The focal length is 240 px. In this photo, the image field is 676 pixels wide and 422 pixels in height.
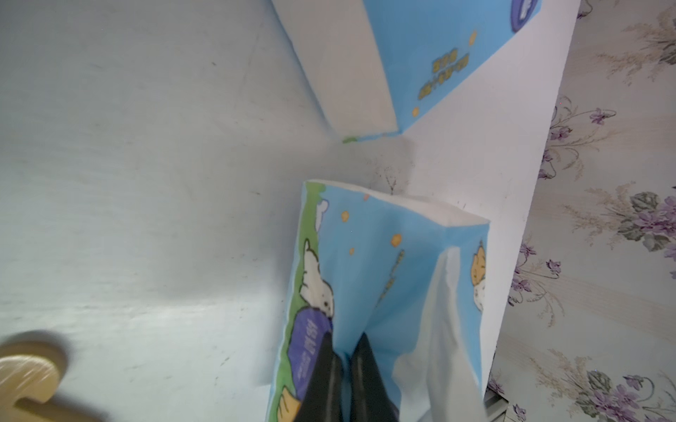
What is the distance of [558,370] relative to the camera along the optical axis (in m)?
0.360

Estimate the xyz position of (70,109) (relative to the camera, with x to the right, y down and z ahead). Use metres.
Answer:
(-0.098, -0.034, 0.086)

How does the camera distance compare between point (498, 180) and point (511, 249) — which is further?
point (511, 249)

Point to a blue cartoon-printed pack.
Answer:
(385, 277)

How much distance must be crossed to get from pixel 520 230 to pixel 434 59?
31.0cm

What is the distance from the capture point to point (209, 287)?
12.2 cm

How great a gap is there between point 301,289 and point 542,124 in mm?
358

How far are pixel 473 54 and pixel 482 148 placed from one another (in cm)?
15.0

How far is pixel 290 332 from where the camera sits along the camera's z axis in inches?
3.78

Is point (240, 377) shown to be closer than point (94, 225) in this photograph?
No

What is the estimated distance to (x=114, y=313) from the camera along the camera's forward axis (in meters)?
0.103

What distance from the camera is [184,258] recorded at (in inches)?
4.48

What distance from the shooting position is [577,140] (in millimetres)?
363

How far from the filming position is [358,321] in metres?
0.076

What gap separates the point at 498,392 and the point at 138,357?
52.6cm

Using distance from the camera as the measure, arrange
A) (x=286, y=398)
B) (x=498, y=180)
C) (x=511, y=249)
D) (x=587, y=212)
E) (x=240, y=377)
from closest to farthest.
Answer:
(x=286, y=398)
(x=240, y=377)
(x=498, y=180)
(x=511, y=249)
(x=587, y=212)

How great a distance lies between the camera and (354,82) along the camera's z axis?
3.98 inches

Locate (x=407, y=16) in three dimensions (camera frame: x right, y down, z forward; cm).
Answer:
(2.4, -6.3, 8.3)
